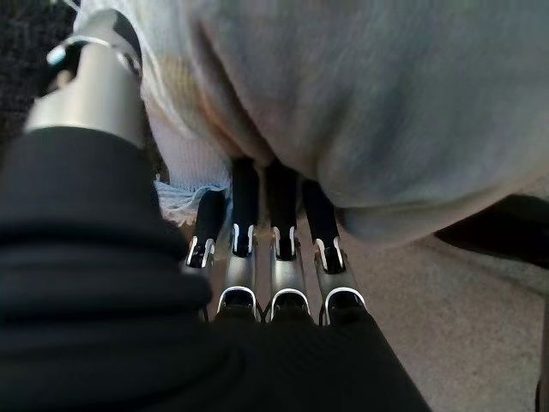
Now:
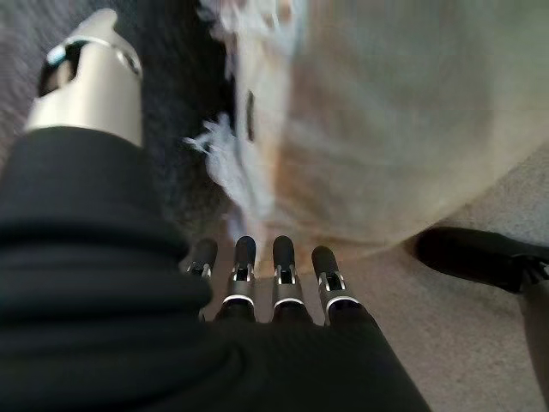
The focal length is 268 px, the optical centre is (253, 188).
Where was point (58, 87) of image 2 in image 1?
on the gripper
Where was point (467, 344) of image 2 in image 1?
[487, 332]
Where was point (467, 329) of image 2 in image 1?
[488, 314]
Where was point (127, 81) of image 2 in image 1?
on the gripper
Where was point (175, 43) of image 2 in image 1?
out of view
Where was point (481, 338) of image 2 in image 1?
[505, 325]
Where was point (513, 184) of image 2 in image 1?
out of view
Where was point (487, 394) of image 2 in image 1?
[508, 389]
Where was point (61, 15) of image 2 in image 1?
out of view
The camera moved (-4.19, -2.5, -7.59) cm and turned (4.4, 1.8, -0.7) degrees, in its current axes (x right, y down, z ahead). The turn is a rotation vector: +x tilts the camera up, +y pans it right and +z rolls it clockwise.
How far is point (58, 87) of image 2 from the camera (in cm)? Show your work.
In image 1: it moves with the camera, so can't triangulate
Depth by eye ~ 5.9 cm
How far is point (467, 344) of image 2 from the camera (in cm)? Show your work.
In image 1: (487, 332)
Lens distortion: too large to triangulate
Depth by eye ~ 41.9 cm
